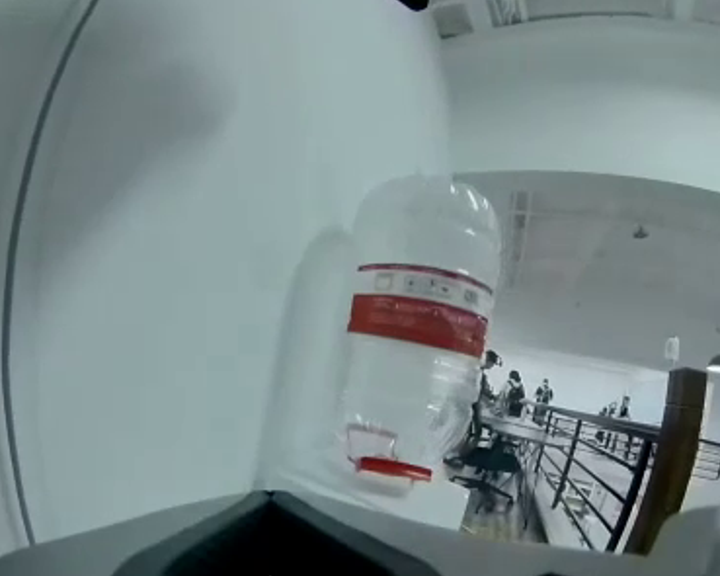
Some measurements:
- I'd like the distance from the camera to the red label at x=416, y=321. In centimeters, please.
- In this image, the depth of the red label at x=416, y=321 is roughly 38.2 cm.
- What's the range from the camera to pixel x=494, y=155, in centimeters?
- The camera is separated from pixel x=494, y=155 by 168.1 cm.
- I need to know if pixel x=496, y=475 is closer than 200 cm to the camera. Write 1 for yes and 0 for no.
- 0
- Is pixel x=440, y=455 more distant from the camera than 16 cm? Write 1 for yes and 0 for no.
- 1
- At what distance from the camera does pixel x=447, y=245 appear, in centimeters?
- The range from the camera to pixel x=447, y=245 is 41.1 cm.
